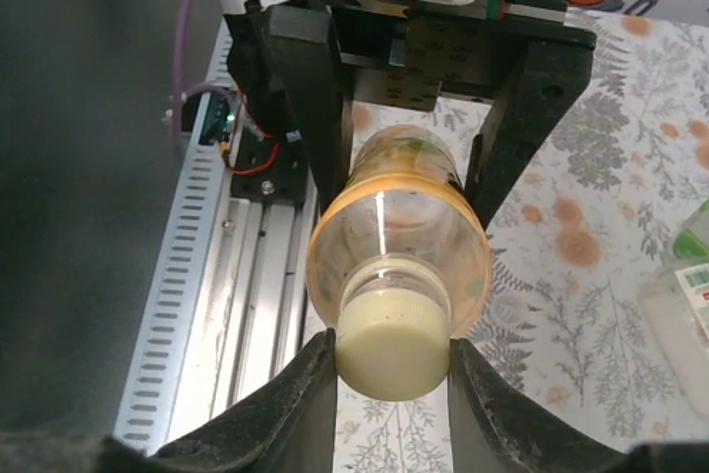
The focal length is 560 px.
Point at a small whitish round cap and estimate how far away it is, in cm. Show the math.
Location: (390, 329)
Edge pixels: (336, 344), (449, 344)
Apparent size = 449 - 336 = 113 px
Physical size ≈ 2.8 cm
Distance from the camera = focal length × physical size / apparent size = 560 × 2.8 / 113 = 13.9 cm
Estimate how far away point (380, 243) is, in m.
0.166
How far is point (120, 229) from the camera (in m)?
0.503
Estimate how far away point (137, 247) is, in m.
0.497
